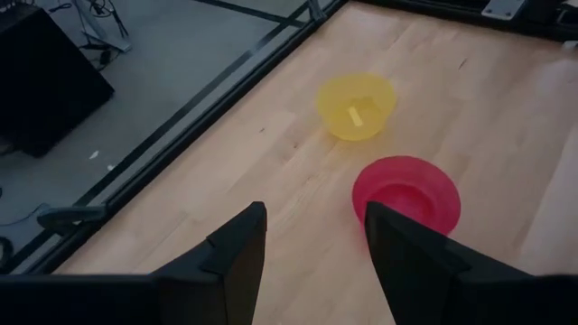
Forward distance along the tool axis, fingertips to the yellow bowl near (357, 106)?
That'd be 40.0 cm.
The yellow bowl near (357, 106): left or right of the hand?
Right for the yellow bowl near (357, 106).
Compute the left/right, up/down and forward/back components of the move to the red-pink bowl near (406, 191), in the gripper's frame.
It's 14.3 cm to the right, 11.0 cm down and 25.7 cm forward.
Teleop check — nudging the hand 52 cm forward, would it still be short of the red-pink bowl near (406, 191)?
nope
